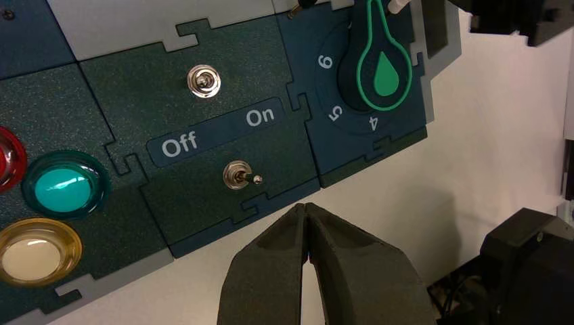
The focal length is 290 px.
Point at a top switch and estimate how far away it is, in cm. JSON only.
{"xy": [202, 82], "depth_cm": 15.0}
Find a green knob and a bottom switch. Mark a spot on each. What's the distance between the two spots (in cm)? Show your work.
Green knob: at (382, 64), depth ≈ 17.0 cm
Bottom switch: at (235, 176), depth ≈ 16.6 cm
Difference in the image plane ≈ 10.6 cm
Depth difference = 17.0 - 16.6 = 0.4 cm
Total distance = sqrt(difference in the image plane^2 + depth difference^2) = sqrt(10.6^2 + 0.4^2) = 10.6 cm
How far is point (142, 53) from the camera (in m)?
0.137
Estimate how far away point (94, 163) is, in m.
0.135
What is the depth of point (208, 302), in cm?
26.9
